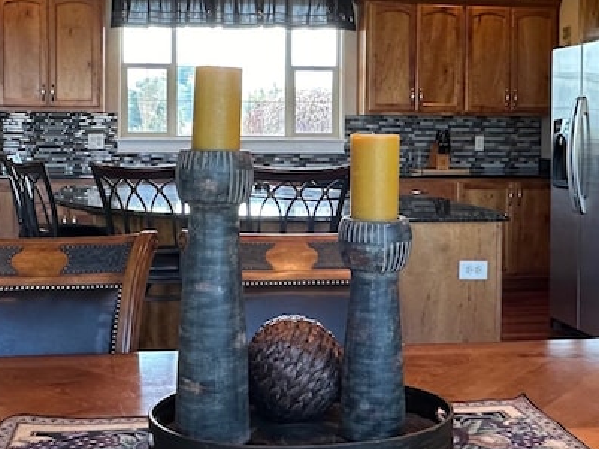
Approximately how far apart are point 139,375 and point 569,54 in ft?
14.8

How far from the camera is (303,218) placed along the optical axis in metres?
3.67

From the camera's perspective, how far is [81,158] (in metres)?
7.64

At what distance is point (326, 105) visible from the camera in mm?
7945

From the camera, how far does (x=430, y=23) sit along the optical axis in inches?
297

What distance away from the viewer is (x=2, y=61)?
23.8 feet

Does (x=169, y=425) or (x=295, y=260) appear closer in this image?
(x=169, y=425)

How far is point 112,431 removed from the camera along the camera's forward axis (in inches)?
48.8

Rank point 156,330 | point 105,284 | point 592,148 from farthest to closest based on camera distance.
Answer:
1. point 592,148
2. point 156,330
3. point 105,284

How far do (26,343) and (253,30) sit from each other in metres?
6.30

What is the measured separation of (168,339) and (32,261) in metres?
2.08

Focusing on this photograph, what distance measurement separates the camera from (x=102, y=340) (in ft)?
5.98

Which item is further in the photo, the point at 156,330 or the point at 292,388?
the point at 156,330

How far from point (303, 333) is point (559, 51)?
4.91 m

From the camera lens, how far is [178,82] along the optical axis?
7793 millimetres

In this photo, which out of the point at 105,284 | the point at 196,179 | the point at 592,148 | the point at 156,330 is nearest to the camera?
the point at 196,179

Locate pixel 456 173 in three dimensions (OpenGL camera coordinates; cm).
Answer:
(121, 39, -753)

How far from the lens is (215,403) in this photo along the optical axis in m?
1.08

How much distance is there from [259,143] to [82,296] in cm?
606

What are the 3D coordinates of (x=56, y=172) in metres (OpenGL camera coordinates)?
(-1.85, 0.40, -7.45)

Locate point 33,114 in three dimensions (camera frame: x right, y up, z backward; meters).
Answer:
(-2.06, 0.86, -7.57)

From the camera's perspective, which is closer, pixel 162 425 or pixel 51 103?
pixel 162 425

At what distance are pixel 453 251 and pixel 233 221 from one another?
106 inches
